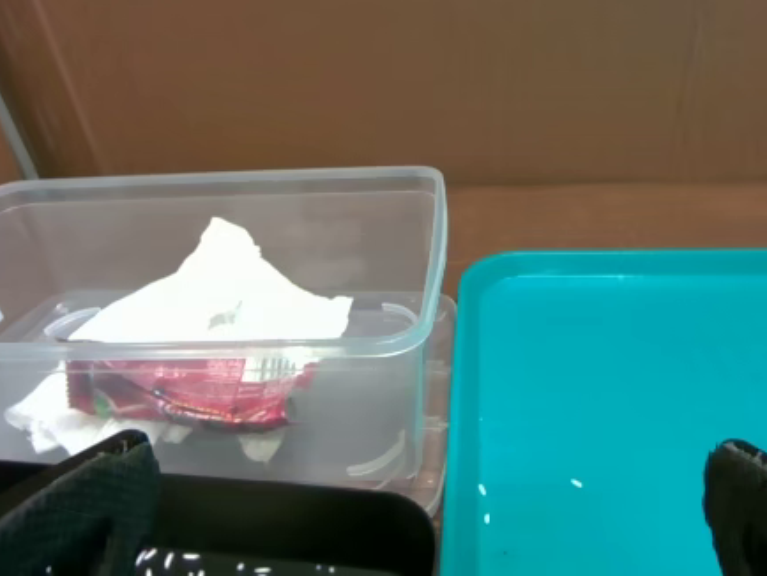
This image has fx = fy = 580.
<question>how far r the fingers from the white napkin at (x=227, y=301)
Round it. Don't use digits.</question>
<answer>Eleven inches</answer>
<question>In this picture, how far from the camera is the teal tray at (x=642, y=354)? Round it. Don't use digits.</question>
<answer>Fourteen inches</answer>
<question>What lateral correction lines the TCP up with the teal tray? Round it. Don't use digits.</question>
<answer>Five inches to the right</answer>
